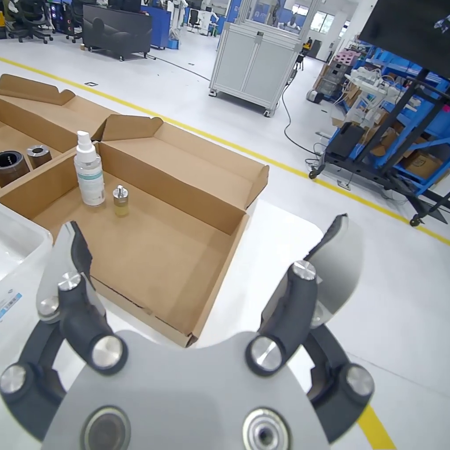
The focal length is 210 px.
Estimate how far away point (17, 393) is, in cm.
5.5
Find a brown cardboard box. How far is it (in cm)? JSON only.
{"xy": [23, 114], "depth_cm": 45.4}
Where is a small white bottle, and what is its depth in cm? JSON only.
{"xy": [86, 160], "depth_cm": 32.1}
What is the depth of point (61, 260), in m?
0.089
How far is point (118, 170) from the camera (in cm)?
44.1
